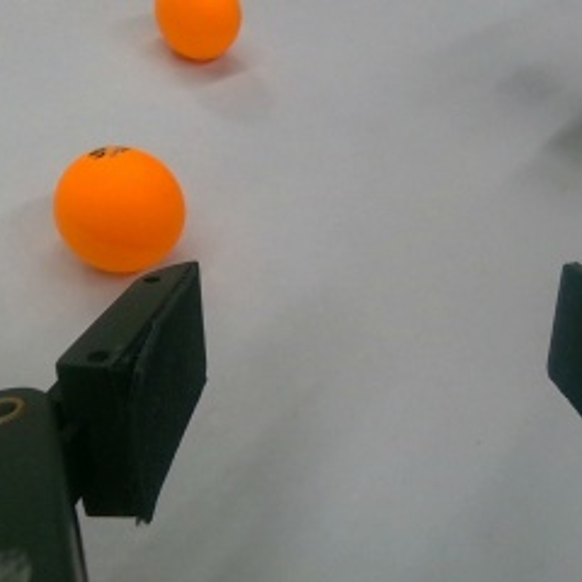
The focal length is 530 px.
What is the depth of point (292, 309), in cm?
19.1
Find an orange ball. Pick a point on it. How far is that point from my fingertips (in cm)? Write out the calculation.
Where the fingertips would meet: pixel (372, 321), depth ≈ 11.2 cm
Orange ball: pixel (120, 202), depth ≈ 15.4 cm
Forward = object depth - fingertip depth = 15.4 - 11.2 = 4.2 cm
Right of the fingertips ≈ -7.0 cm
Down from the fingertips ≈ -3.2 cm
Straight-line distance = √(forward² + right² + down²) = √(4.2² + (-7.0)² + (-3.2)²) = 8.8 cm
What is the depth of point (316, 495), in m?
0.155
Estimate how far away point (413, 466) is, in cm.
16.8
